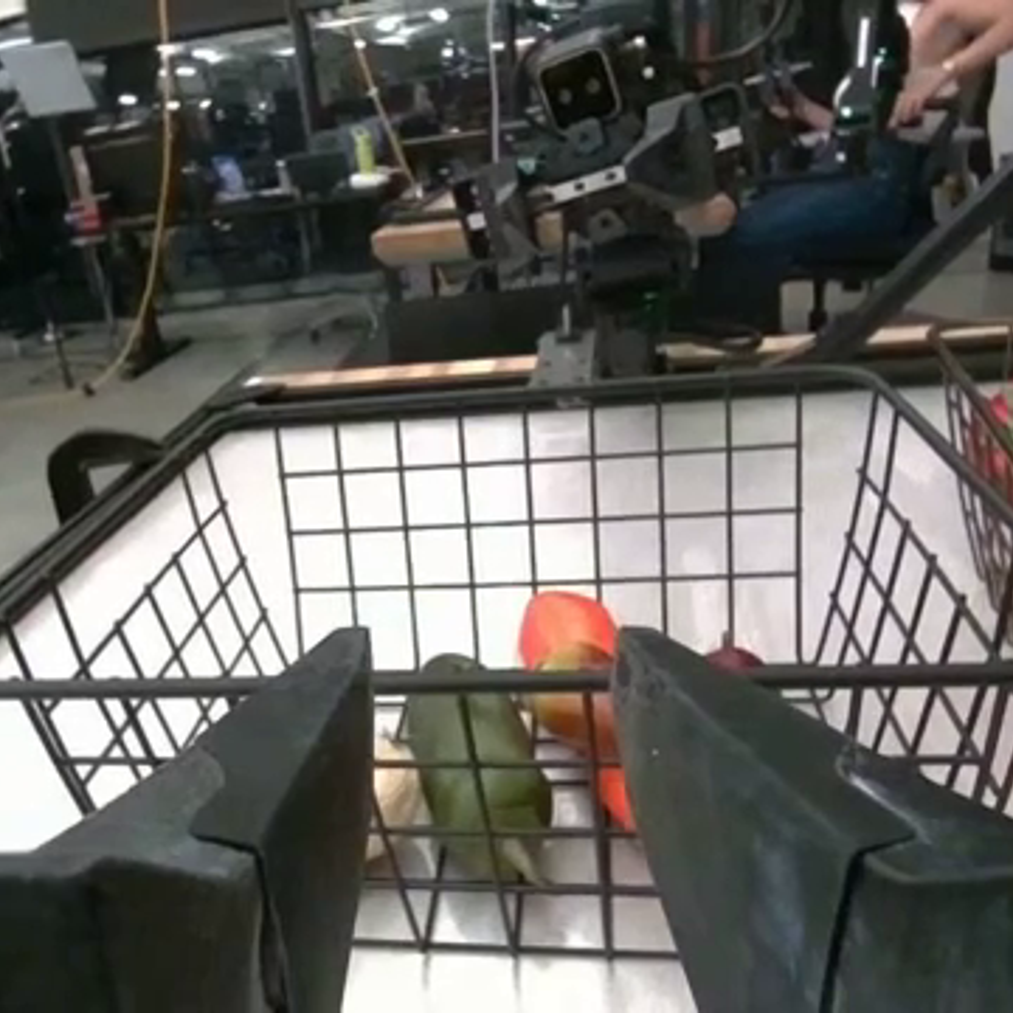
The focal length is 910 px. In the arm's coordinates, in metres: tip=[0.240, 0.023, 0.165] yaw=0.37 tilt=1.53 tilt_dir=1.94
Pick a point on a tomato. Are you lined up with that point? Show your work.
Tomato: pixel (564, 617)
Going straight down, the gripper lands: below the image
Gap right in the image ≈ 0.040 m
Gap up in the image ≈ 0.238 m
Image right, in the arm's axes = (cos(yaw), sin(yaw)) = (cos(0.37), sin(0.37)) = (0.932, 0.362)
Image up, in the arm's axes = (-sin(yaw), cos(yaw)) = (-0.362, 0.932)
Move = gap right * image right + gap up * image up = 0.040 * (0.932, 0.362) + 0.238 * (-0.362, 0.932) = (-0.049, 0.236) m
Goal = tip + move = (0.240, 0.023) + (-0.049, 0.236) = (0.191, 0.259) m
Distance to move = sqrt((-0.049)^2 + 0.236^2) = 0.241 m
Lined up (within 0.02 m)? 0.241 >= 0.02, so no
